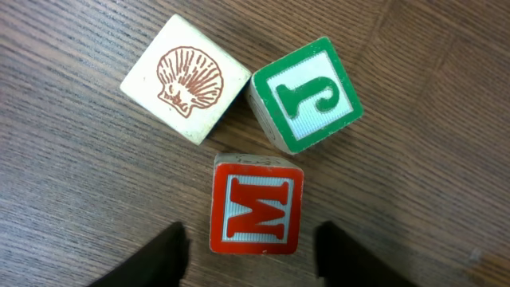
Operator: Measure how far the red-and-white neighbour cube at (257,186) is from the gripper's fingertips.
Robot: around 23 mm
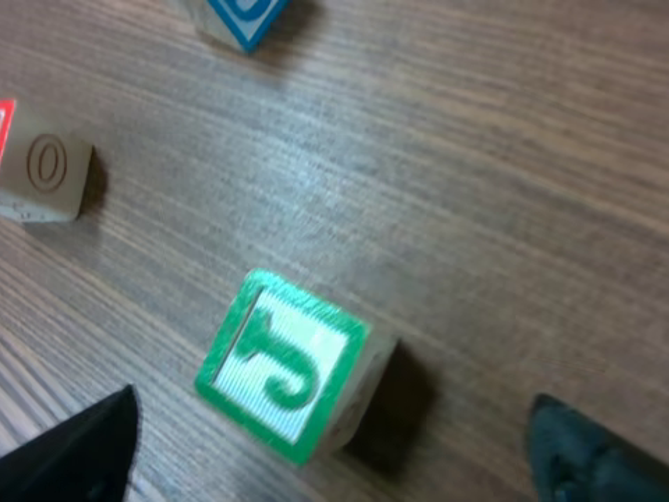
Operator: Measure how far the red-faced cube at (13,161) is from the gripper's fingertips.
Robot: around 124 mm
